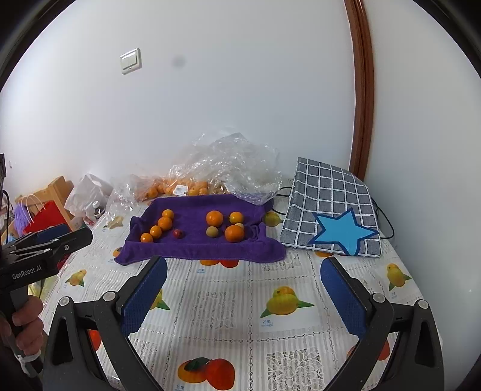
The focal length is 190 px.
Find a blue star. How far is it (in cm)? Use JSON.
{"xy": [341, 230], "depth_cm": 38.1}
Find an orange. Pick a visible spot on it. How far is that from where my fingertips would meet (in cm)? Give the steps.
Where the fingertips would meet: pixel (245, 255), depth ≈ 12.9 cm
Orange: pixel (234, 234), depth ≈ 39.1 cm
Ahead = object depth - fingertip depth = 39.1 - 12.9 = 26.2 cm
Right of the fingertips ≈ -2.1 cm
Down from the fingertips ≈ 2.6 cm
Distance = sqrt(ahead^2 + right^2 + down^2) = sqrt(26.2^2 + (-2.1)^2 + 2.6^2) = 26.4 cm
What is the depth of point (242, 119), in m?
0.578
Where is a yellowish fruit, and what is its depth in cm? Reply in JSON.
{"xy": [283, 304], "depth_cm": 27.3}
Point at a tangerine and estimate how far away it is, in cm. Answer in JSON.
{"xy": [164, 223], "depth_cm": 44.7}
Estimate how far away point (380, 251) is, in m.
0.312
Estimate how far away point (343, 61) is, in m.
0.423
